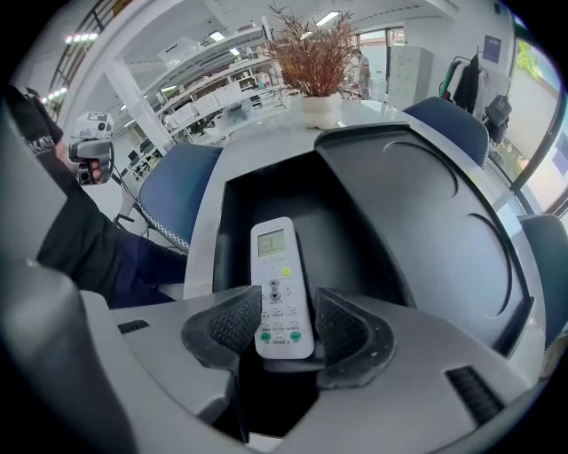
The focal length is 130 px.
**Estimate the camera's range to point (225, 204).**
146 millimetres

**Locate a white pot with one point. If it isn't there, say "missing".**
(321, 112)

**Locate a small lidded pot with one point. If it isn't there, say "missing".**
missing

